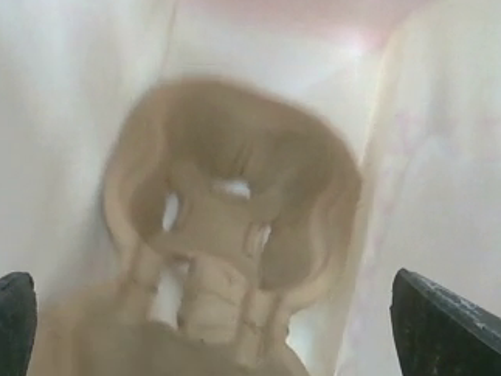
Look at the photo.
Right now, the brown pulp cup carrier is 0.16 meters from the gripper tips.
